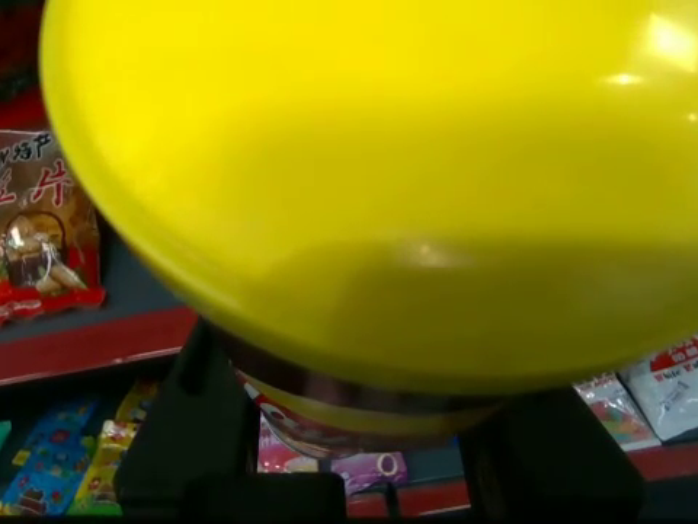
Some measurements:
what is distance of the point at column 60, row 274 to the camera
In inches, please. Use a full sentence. The camera sees the point at column 60, row 274 at a depth of 16.5 in.
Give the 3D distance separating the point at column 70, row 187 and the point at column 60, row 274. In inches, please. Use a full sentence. The segment joining the point at column 70, row 187 and the point at column 60, row 274 has a length of 3.7 in.
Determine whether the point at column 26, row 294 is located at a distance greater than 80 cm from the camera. no
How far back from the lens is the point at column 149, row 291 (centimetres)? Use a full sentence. The distance between the lens and the point at column 149, row 291 is 42.1 cm.
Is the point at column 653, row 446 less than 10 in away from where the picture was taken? no
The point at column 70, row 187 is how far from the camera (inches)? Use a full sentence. In this image, the depth of the point at column 70, row 187 is roughly 17.9 in.
